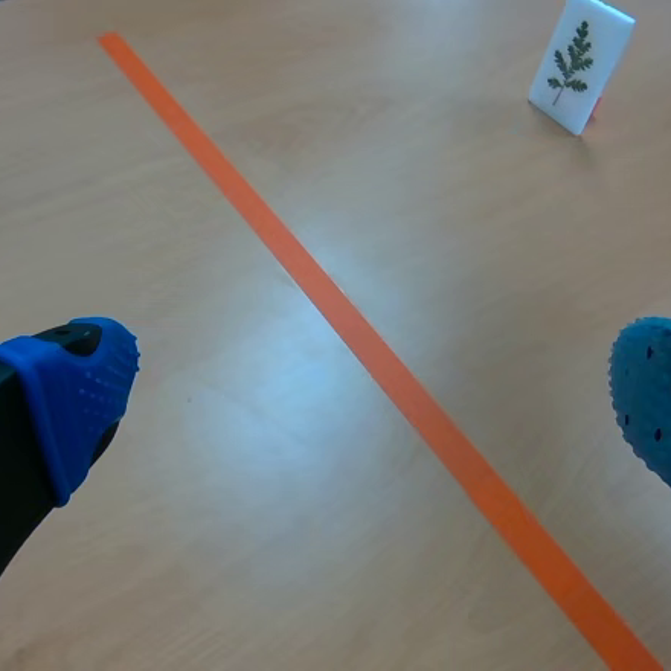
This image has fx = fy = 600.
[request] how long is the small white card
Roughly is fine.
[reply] 87 millimetres
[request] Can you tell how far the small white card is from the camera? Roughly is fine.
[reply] 435 millimetres
